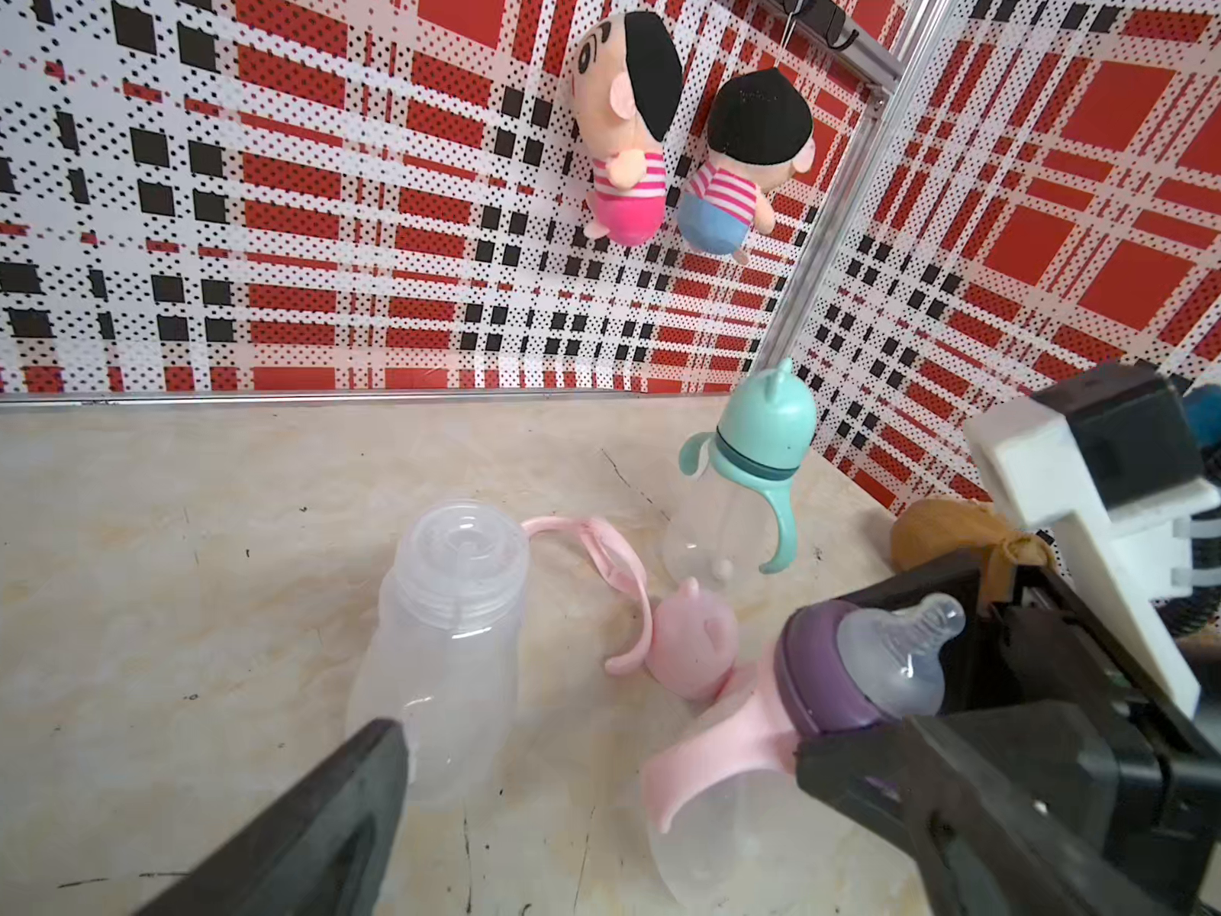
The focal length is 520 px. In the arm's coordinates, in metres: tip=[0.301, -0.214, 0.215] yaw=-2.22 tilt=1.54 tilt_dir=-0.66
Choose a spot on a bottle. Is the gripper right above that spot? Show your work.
Bottle: pixel (443, 646)
Spot straight below the gripper: below the picture
Offset right in the picture: about -0.055 m
Offset up in the picture: about 0.084 m
Picture right, in the arm's axes = (cos(yaw), sin(yaw)) = (cos(-2.22), sin(-2.22)) = (-0.605, -0.797)
Picture up, in the arm's axes = (-sin(yaw), cos(yaw)) = (0.797, -0.605)
Move = offset right * picture right + offset up * picture up = -0.055 * (-0.605, -0.797) + 0.084 * (0.797, -0.605) = (0.100, -0.007) m
Target = tip + move = (0.301, -0.214) + (0.100, -0.007) = (0.401, -0.221) m
Distance to move = sqrt(0.100^2 + (-0.007)^2) = 0.100 m
Lined up (within 0.02 m)? 0.100 >= 0.02, so no
